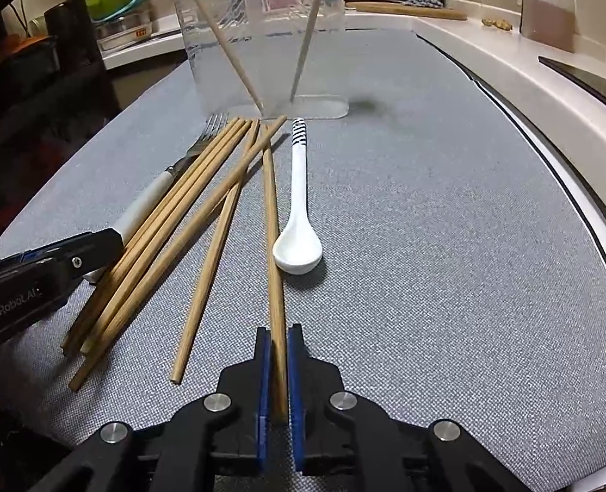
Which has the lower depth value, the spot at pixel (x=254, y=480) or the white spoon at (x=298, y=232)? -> The spot at pixel (x=254, y=480).
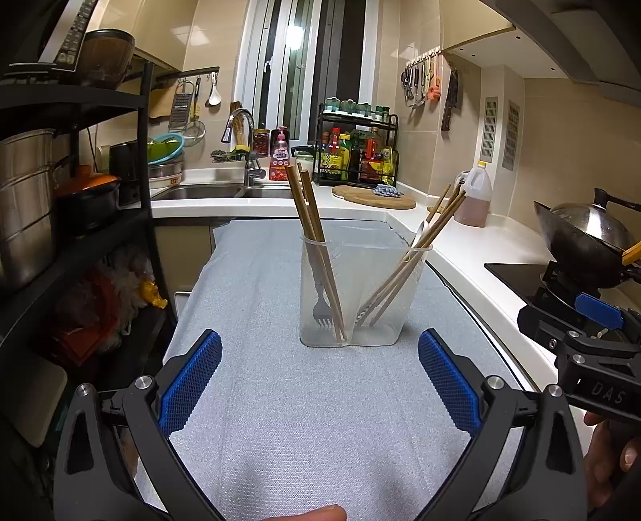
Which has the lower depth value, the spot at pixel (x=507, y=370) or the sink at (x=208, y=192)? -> The spot at pixel (x=507, y=370).
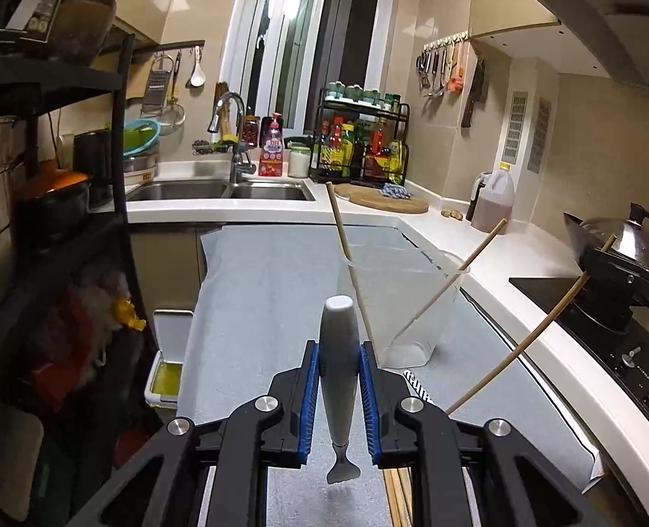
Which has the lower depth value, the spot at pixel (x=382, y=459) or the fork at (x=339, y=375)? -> The spot at pixel (x=382, y=459).
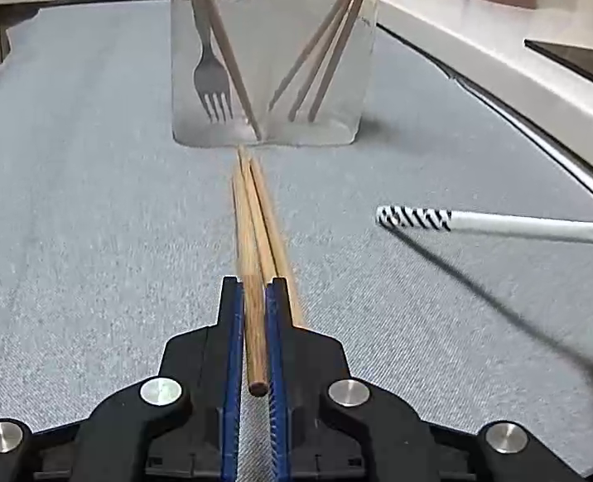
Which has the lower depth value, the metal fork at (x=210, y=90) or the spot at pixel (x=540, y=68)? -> The metal fork at (x=210, y=90).
